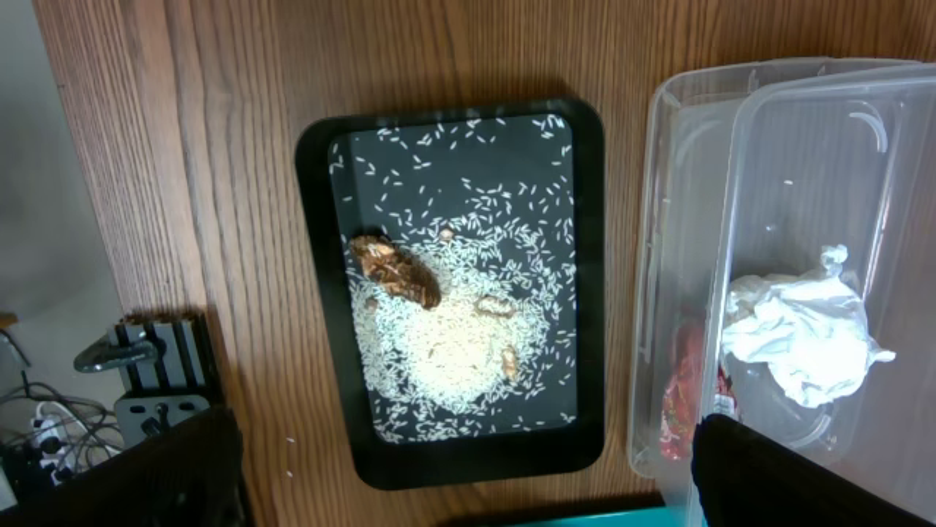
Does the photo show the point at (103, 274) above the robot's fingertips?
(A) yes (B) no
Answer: A
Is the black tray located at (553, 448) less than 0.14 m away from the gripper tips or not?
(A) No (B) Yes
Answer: A
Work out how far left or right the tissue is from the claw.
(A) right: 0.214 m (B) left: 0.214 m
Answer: A
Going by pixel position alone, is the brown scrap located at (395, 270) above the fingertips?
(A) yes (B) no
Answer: A
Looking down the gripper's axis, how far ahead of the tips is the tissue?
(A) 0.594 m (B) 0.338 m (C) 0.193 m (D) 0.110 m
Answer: C
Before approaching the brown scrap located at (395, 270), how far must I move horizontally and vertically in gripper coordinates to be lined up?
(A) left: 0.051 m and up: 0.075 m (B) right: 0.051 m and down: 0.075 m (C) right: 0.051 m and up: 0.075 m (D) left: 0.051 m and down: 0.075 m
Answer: D
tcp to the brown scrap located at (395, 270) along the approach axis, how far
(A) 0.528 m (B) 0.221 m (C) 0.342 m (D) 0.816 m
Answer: B
